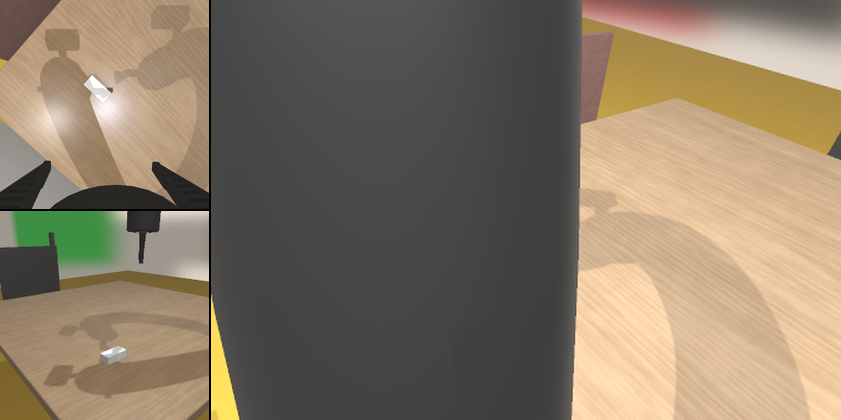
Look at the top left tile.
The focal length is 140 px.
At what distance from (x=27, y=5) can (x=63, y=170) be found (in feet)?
2.500

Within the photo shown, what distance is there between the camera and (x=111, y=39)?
37.3 centimetres

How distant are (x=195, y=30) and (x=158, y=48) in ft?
0.345

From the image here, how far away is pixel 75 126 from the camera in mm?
395

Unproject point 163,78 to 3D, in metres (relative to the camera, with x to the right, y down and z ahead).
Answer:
(0.162, -0.070, 0.400)

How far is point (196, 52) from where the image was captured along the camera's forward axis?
398 millimetres

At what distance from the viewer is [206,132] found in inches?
17.02

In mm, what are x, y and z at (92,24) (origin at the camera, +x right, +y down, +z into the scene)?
(-33, -211, 364)

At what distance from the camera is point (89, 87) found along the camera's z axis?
0.362 metres

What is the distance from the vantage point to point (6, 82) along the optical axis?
1.186ft

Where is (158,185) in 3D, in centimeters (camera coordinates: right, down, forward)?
(16.2, 24.8, 44.2)

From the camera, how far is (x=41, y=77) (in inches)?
14.51

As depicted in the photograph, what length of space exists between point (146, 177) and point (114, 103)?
24.8 centimetres

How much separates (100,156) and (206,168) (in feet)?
1.052

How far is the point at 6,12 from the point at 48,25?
0.413 meters

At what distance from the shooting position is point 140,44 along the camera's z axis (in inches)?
15.04

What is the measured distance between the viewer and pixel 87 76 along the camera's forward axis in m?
0.380
